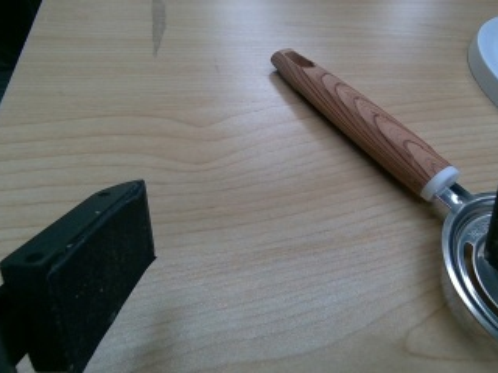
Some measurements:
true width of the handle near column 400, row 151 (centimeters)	2
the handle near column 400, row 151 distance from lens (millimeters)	145
